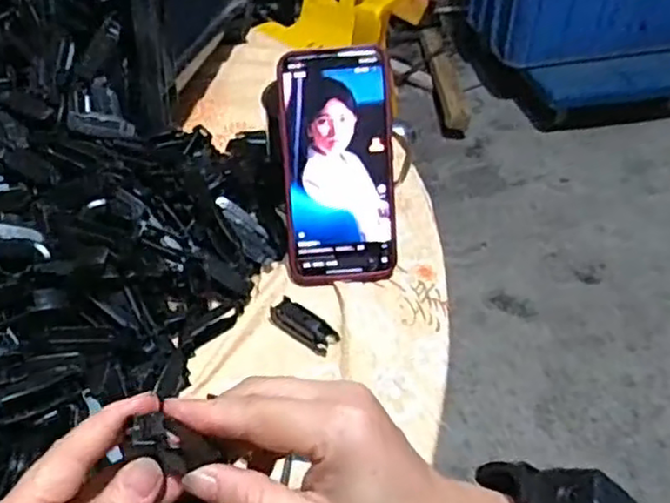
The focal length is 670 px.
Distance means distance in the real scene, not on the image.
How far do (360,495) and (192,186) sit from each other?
0.300 metres

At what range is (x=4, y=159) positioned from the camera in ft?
1.354

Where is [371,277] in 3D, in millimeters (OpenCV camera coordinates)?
(22, 18, 493)

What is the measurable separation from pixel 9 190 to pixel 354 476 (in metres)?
0.290

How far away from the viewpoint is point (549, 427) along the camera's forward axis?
1.381 metres

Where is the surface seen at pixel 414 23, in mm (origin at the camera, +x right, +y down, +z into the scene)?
(277, -848, 2578)

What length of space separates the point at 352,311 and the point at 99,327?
0.172 m

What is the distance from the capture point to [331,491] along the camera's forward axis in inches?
10.24

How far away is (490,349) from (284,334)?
3.730ft

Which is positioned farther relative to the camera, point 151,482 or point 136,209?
point 136,209

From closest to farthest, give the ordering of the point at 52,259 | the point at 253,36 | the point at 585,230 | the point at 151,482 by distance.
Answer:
the point at 151,482, the point at 52,259, the point at 253,36, the point at 585,230

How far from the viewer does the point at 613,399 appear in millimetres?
1431

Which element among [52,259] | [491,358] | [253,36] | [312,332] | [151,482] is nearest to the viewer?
[151,482]

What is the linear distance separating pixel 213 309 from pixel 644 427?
1167 millimetres

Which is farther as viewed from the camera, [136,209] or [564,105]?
[564,105]

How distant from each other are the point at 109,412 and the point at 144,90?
0.320 metres

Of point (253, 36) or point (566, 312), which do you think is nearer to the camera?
point (253, 36)

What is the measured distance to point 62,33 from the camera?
497 mm

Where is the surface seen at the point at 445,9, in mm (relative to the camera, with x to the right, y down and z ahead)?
(397, -915, 2629)

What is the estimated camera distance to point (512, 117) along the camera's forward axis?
2280 mm

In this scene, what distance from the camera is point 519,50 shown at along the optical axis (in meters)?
2.206

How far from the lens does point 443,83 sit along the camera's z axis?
228.9 centimetres

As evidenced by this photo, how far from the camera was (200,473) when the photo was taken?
271 mm
